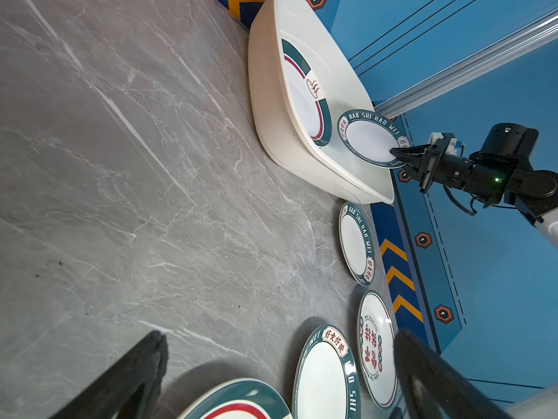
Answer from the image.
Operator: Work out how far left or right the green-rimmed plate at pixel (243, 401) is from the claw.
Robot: Just about 3.5 cm to the left.
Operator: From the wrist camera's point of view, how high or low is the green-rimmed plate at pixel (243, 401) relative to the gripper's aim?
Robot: A correction of 17.5 cm down.
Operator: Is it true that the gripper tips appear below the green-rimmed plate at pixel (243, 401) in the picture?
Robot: No.
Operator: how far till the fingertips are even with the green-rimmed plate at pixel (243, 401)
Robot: Approximately 6.8 cm.
